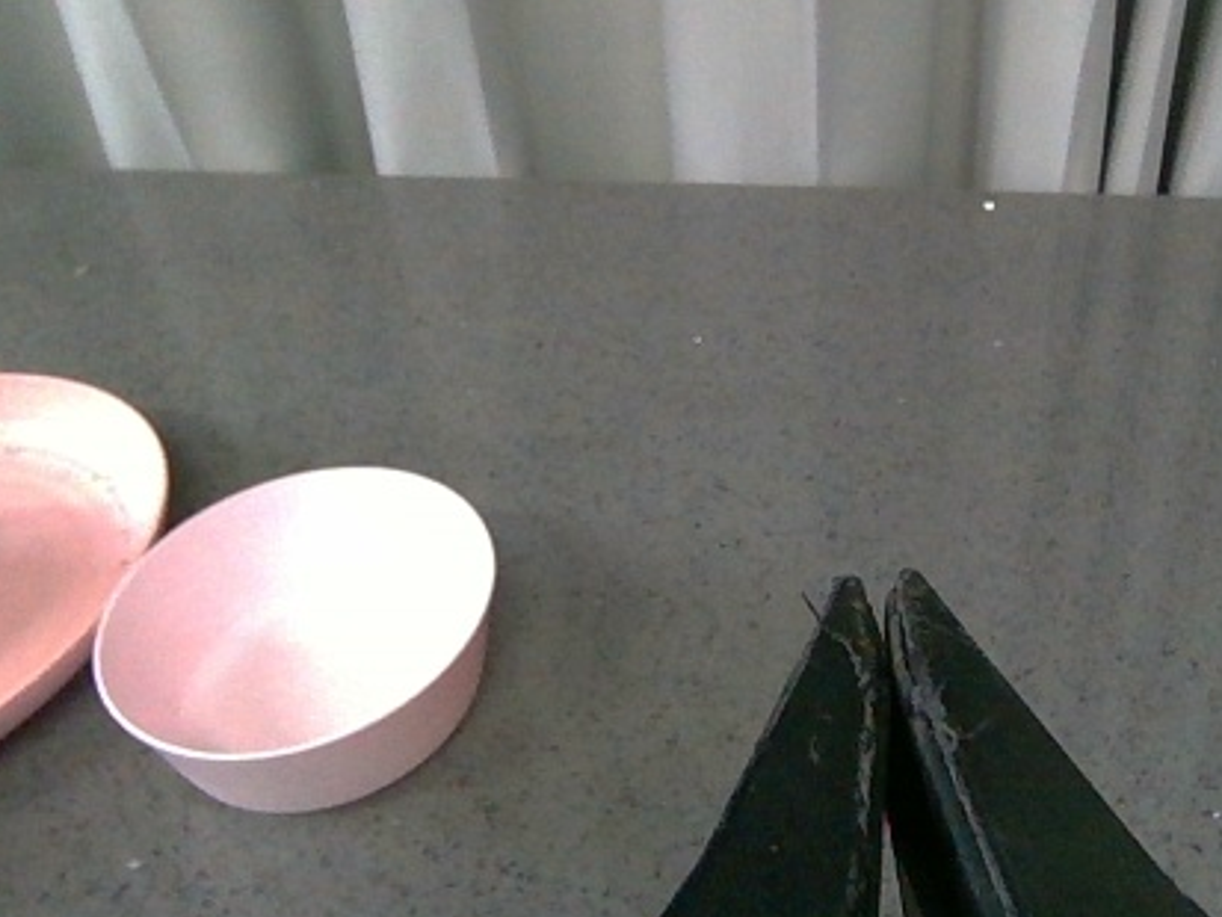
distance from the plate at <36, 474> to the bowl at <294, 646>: 0.166 m.
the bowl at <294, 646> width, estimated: 0.119 m.
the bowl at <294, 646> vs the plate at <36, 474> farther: The plate.
